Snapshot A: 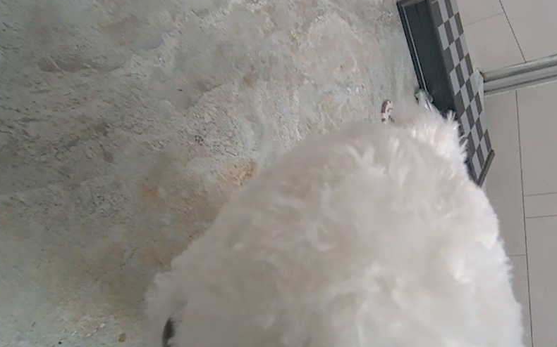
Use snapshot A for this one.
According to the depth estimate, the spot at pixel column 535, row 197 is 75.9 cm from the camera.
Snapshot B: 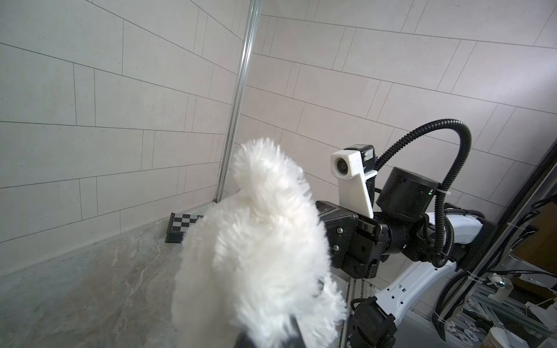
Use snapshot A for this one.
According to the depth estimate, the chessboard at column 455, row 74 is 57.2 cm from the camera.
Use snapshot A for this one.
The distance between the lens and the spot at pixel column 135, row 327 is 24.4 cm.
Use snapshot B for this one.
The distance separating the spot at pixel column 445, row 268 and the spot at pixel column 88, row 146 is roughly 93.3 cm.
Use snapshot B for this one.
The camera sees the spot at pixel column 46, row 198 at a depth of 47.5 cm.
